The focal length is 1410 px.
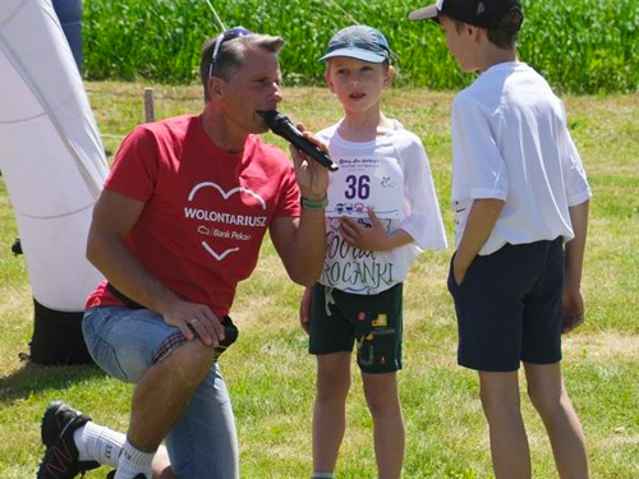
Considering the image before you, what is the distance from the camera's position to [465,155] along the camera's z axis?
13.6 feet

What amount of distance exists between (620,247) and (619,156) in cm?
433

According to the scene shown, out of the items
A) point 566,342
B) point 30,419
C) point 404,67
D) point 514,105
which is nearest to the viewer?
point 514,105

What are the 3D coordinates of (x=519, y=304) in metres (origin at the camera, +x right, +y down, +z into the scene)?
(0.61, 0.20, 4.30)

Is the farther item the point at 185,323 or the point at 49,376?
the point at 49,376

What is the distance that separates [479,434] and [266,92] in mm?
2175

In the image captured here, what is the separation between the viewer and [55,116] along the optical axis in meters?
6.19

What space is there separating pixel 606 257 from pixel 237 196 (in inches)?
213

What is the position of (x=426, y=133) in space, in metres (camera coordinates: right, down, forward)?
(1.16, -1.15, 15.23)

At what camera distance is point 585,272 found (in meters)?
9.33

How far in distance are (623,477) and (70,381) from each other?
267cm

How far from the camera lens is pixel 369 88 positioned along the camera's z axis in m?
4.79

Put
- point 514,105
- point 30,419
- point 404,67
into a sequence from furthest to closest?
point 404,67 → point 30,419 → point 514,105

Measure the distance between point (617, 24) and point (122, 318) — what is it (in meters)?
16.2

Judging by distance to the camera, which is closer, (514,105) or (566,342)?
(514,105)

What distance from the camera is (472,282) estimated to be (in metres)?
4.29

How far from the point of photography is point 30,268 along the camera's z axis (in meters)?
6.91

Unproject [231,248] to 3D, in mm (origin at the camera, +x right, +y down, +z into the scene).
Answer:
(-296, 30, 4774)

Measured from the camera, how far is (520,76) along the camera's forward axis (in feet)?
13.9

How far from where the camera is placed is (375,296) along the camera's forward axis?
16.1 feet

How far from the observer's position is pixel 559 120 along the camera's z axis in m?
4.31

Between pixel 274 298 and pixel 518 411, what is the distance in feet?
14.3
